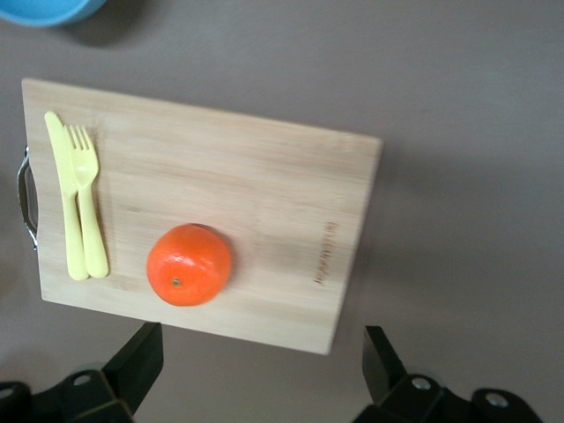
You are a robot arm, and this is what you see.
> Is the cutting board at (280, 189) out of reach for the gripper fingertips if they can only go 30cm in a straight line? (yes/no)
No
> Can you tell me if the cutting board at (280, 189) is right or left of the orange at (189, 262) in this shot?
Right
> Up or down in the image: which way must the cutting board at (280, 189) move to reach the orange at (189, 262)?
Down
